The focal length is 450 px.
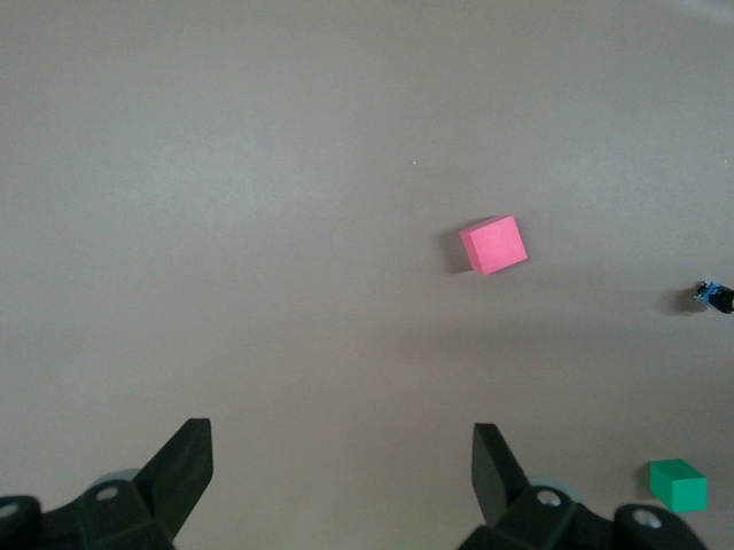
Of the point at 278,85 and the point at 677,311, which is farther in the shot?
the point at 677,311

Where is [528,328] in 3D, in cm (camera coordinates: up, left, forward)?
(-7.0, -22.8, 64.3)

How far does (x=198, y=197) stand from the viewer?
0.611 metres

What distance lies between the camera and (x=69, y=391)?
0.644 meters

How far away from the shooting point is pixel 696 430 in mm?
669

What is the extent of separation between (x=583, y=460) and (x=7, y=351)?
0.865 metres

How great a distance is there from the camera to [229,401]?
2.133ft

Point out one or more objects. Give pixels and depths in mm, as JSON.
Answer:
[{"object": "red cube", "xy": [493, 245], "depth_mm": 567}]

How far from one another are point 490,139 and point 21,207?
25.71 inches

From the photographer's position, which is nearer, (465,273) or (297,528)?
(465,273)

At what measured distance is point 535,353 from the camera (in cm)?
64.9

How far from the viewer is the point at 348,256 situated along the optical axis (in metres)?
0.625

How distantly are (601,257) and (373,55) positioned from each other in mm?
424

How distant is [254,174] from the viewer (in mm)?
608

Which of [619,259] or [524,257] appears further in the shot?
[619,259]

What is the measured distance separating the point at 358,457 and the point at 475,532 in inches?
24.36

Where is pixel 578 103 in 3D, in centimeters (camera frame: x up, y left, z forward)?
(24.1, -28.4, 60.3)

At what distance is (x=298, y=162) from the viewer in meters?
0.607
